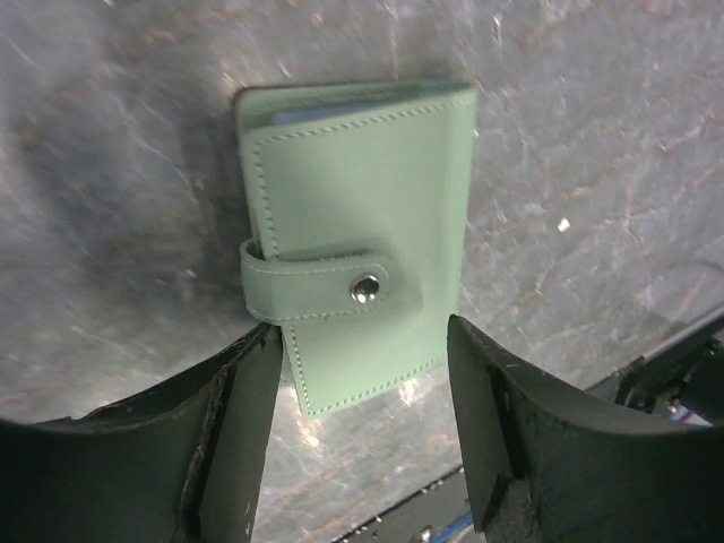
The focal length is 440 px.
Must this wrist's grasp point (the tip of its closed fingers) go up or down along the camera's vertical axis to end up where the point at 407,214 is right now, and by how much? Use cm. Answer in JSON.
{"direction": "up", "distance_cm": 3.8}

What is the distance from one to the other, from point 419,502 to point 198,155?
0.782 ft

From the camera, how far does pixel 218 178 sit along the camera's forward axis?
4.87 inches

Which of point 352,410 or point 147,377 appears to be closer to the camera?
point 147,377

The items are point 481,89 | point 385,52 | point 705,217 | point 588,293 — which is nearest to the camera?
point 385,52

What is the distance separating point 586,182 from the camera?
0.21 m

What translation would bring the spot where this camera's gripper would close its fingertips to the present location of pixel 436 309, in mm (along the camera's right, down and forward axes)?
(28, -6, 21)

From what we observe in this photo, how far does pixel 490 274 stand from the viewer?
0.20 m

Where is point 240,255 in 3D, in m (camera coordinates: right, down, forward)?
(-0.037, -0.005, 0.129)

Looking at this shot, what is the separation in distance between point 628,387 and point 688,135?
0.20m

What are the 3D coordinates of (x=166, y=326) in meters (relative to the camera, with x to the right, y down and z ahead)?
(-0.062, 0.016, 0.136)

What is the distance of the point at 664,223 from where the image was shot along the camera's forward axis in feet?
0.88

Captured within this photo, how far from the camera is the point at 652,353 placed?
35.9 cm

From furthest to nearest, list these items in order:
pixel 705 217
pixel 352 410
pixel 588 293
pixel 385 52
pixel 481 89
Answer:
pixel 705 217 > pixel 588 293 > pixel 352 410 > pixel 481 89 > pixel 385 52

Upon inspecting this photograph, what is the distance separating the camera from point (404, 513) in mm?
262

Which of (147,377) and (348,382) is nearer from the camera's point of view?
(147,377)

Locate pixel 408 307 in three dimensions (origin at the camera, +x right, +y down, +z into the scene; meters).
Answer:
(0.014, 0.012, 0.161)

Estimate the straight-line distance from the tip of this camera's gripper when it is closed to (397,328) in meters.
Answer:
0.02

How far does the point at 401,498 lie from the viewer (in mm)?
255

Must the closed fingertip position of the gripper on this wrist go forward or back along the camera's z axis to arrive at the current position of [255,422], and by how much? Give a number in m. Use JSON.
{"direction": "back", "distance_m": 0.034}

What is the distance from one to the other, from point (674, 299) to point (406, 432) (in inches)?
9.60

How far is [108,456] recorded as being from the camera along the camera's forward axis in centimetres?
5.1

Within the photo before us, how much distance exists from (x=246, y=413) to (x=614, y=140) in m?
0.20

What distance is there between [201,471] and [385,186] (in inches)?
3.51

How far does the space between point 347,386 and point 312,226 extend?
6.7 centimetres

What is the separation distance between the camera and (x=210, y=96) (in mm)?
114

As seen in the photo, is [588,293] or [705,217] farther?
[705,217]
